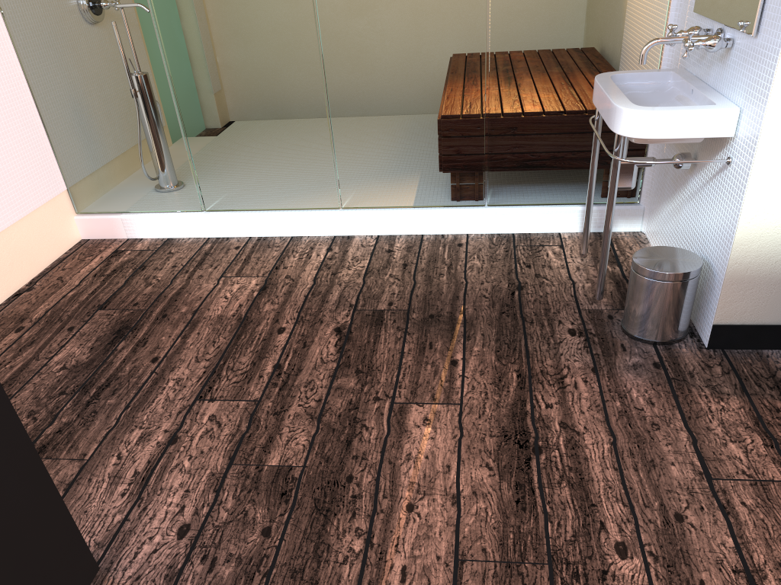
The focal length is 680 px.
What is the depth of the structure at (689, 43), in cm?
213.0
